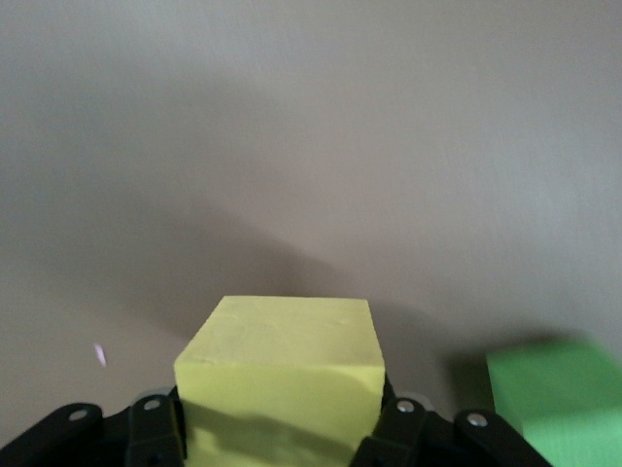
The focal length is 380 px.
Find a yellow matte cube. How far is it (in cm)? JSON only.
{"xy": [279, 377], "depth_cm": 11.2}
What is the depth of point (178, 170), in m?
0.208
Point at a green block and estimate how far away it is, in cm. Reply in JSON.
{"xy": [558, 389], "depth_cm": 17.9}
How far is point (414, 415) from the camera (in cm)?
10.9
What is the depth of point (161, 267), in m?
0.223
